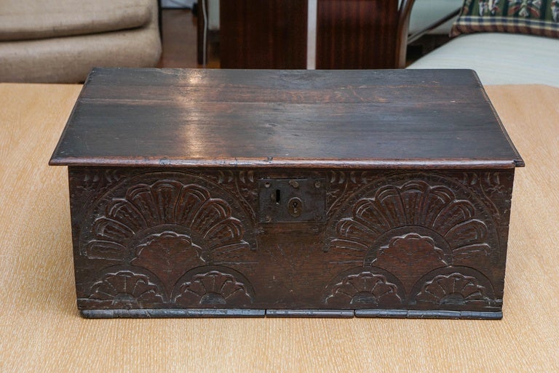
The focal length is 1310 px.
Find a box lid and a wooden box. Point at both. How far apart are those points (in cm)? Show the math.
Box lid: pixel (287, 119), depth ≈ 196.3 cm
Wooden box: pixel (287, 193), depth ≈ 184.4 cm
Gap across the image ≈ 11.0 cm
Depth gap = 196.3 − 184.4 = 11.9 cm
Distance = √(gap across the image² + depth gap²) = √(11.0² + 11.9²) = 16.2 cm
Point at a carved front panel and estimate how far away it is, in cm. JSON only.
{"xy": [295, 254], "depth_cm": 189.7}
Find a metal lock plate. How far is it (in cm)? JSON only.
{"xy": [292, 200], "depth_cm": 185.1}
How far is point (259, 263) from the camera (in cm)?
189.9
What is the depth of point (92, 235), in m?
1.870
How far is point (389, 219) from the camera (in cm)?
187.0
